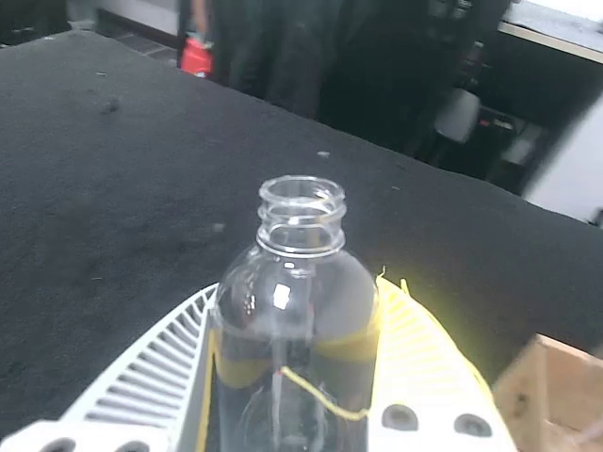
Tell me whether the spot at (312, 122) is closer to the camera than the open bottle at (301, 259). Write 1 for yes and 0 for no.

0

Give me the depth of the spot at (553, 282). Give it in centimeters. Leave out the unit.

32.7

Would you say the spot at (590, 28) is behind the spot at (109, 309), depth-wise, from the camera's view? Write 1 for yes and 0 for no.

1

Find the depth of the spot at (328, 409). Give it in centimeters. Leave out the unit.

10.0

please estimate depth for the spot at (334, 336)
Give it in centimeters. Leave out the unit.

9.8

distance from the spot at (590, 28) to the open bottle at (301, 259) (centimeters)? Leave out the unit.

159.8

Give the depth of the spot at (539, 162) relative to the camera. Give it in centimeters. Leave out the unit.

144.7

